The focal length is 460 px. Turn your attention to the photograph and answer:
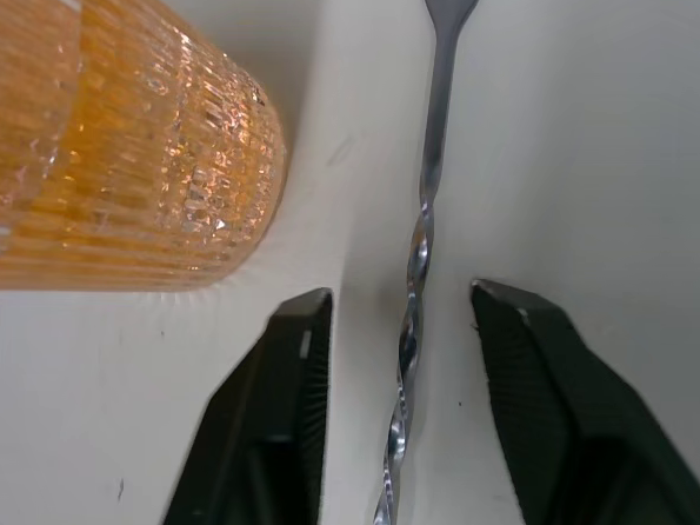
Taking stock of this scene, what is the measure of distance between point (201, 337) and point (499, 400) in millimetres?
84

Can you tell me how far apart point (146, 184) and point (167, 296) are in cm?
5.6

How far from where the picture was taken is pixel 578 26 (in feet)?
0.342

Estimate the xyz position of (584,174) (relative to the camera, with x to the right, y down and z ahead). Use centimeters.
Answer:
(5.3, -2.0, 10.2)

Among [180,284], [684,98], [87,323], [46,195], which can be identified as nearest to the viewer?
[46,195]

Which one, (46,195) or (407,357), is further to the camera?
(407,357)

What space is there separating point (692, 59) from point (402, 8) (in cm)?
6.8

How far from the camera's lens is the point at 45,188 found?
0.236ft

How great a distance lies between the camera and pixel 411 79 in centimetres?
11.6

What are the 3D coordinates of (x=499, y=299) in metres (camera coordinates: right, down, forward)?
(0.028, 0.007, 0.086)

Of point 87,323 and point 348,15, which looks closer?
point 348,15

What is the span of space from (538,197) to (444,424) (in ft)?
0.187

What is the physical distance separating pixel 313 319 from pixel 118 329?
88mm

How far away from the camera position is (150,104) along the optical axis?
0.280 feet

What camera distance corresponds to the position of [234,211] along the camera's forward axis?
114 millimetres

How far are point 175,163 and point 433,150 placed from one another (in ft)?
0.195

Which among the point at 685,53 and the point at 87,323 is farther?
the point at 87,323

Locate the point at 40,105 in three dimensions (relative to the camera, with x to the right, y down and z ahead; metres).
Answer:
(-0.045, -0.023, 0.067)

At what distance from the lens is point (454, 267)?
0.109 metres

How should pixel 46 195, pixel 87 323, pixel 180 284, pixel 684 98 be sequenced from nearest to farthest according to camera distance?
1. pixel 46 195
2. pixel 684 98
3. pixel 180 284
4. pixel 87 323

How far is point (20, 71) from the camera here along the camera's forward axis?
65 mm

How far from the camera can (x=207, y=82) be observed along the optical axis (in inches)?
3.94

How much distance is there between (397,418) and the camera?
0.111 meters
